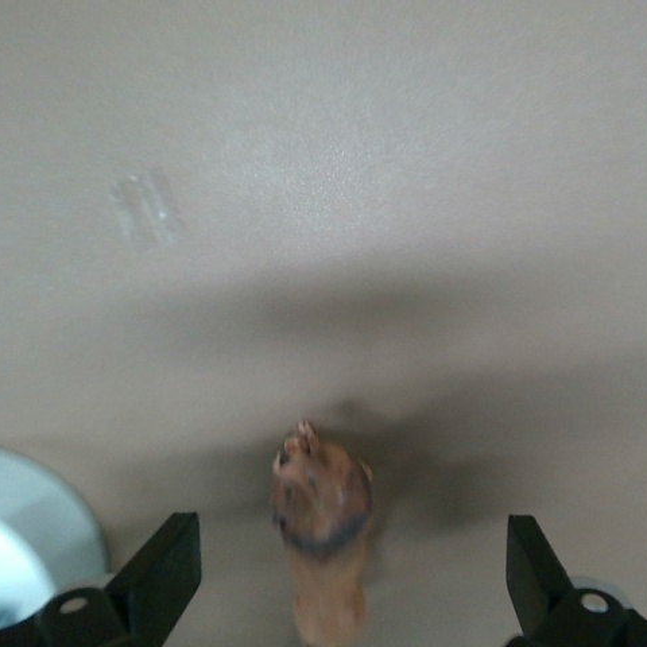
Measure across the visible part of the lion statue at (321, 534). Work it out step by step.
Real size ≈ 3.0 cm
Opposite edges: (281, 534), (370, 534)
Apparent size = 370 − 281 = 89 px
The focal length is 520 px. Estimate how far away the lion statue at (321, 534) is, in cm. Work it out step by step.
Depth = focal length × real size ÷ apparent size = 520 × 3.0 ÷ 89 = 17.5 cm
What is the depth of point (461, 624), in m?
0.252
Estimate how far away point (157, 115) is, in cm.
20.1
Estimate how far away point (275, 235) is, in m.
0.212
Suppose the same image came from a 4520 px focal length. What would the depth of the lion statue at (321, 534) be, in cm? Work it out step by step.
Depth = focal length × real size ÷ apparent size = 4520 × 3.0 ÷ 89 = 152.4 cm
